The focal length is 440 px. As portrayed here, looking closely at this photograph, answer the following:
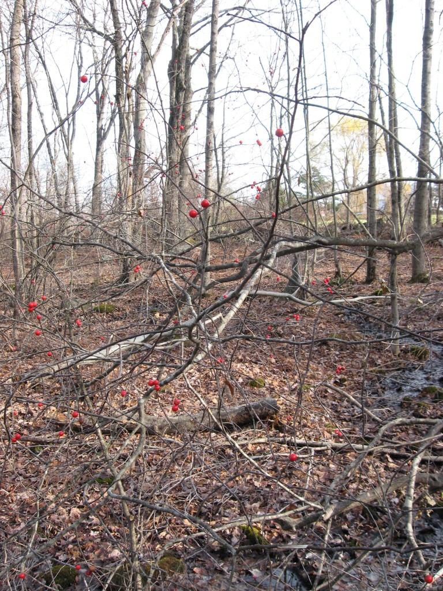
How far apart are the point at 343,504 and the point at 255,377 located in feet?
8.67

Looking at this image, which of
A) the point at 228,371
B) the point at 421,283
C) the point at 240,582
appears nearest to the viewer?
the point at 228,371

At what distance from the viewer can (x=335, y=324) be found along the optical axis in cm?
751

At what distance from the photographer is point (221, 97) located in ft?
9.84

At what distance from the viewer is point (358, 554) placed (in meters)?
3.04

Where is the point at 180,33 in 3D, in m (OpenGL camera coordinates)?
(-0.87, 5.64, -9.53)

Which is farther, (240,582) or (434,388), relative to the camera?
(434,388)

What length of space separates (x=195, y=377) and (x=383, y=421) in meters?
2.73

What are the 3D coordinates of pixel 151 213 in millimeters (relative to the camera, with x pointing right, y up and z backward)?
(-1031, 1220, -6578)

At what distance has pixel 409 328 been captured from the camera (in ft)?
21.0

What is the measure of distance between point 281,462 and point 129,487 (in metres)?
1.39

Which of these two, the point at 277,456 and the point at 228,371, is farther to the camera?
the point at 277,456

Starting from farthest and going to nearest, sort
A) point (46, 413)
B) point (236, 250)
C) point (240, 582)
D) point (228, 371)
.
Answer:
point (236, 250), point (46, 413), point (240, 582), point (228, 371)

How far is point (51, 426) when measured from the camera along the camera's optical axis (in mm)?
4598

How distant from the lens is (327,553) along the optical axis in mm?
2988

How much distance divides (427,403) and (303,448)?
1.39m

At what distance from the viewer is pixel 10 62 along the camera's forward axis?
6938 millimetres

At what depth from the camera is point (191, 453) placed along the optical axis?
3.94 m

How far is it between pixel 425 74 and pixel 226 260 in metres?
5.35

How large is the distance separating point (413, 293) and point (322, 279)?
236cm

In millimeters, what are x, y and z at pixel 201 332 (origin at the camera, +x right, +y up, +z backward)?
(-138, -251, -2990)

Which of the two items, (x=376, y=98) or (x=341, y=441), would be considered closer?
(x=341, y=441)

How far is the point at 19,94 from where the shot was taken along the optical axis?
22.7 feet
